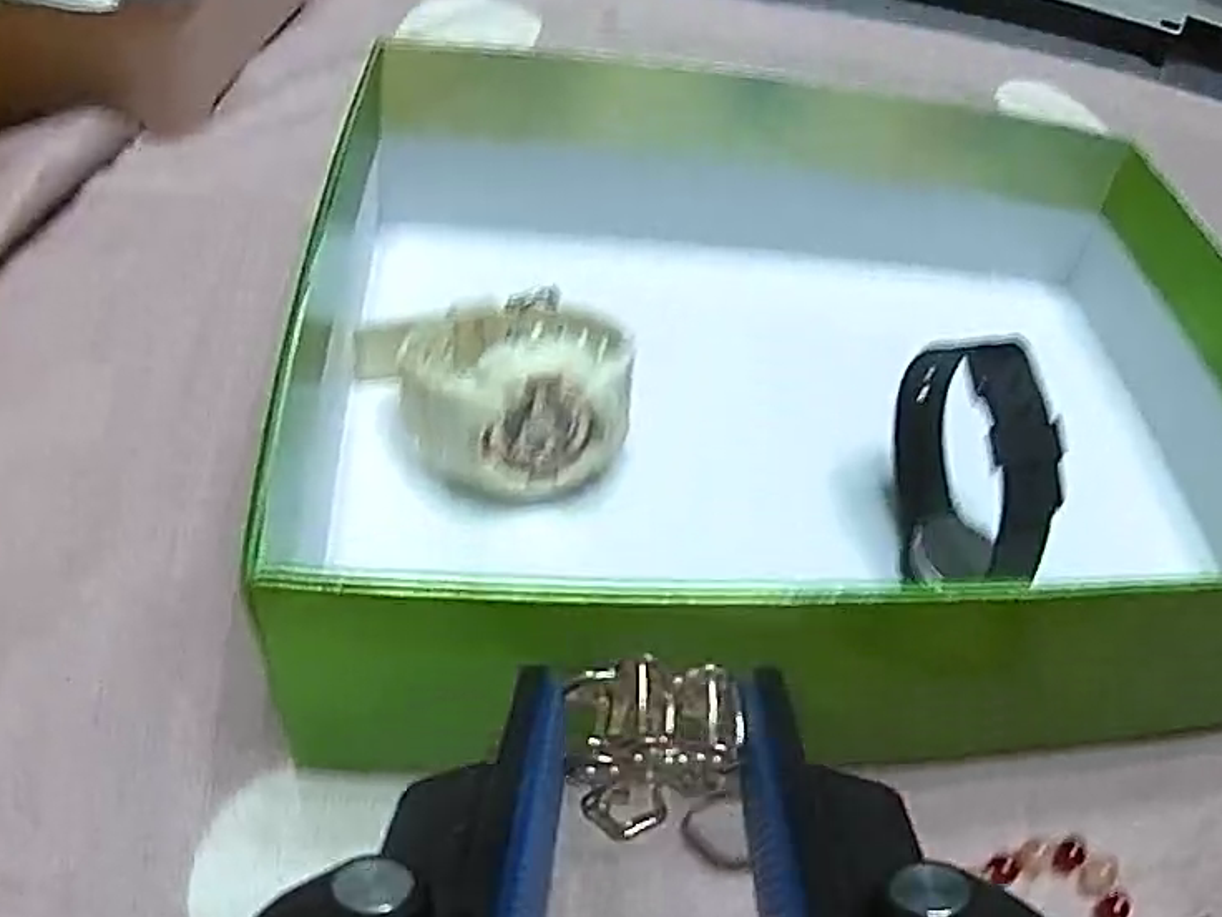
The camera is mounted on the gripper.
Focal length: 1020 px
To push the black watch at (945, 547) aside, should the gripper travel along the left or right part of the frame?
right
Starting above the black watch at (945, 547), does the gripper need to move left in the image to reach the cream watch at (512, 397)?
yes
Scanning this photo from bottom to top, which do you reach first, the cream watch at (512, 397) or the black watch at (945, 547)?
the black watch
